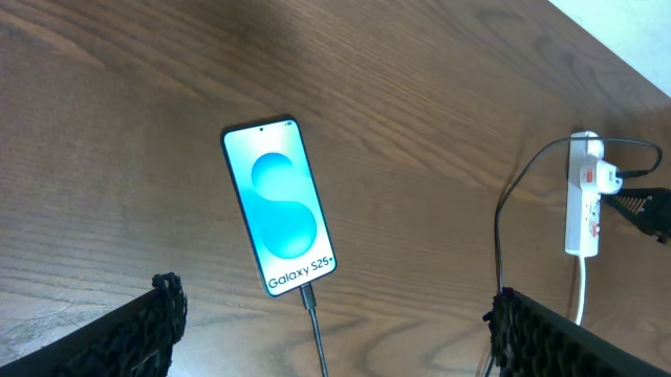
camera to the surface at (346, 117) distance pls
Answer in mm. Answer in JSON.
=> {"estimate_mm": 366}
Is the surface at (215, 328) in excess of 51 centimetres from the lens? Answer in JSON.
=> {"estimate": false}
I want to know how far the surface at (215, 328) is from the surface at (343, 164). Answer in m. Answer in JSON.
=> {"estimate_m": 0.196}
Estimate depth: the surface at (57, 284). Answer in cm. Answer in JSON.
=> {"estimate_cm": 24.4}
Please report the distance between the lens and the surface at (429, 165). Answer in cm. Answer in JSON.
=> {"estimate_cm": 41.9}
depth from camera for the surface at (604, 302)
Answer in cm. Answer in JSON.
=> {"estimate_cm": 59.8}
